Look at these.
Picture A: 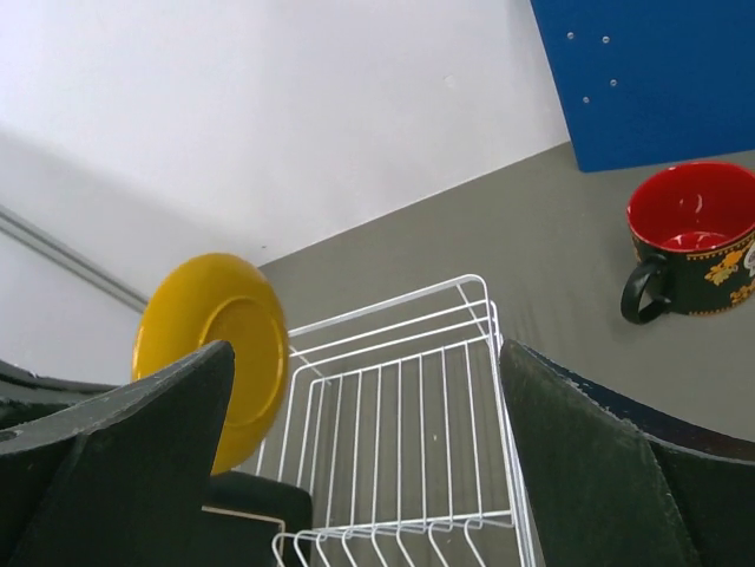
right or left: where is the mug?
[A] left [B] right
[B] right
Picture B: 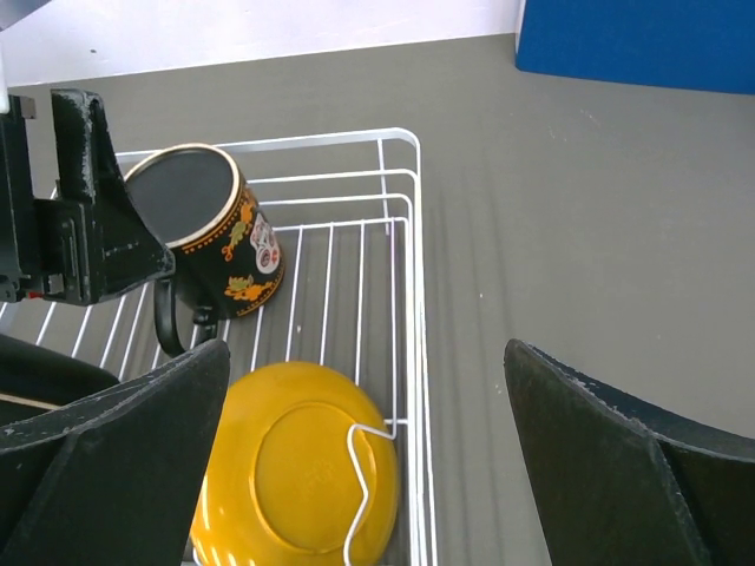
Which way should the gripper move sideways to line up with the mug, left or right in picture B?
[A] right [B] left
[B] left
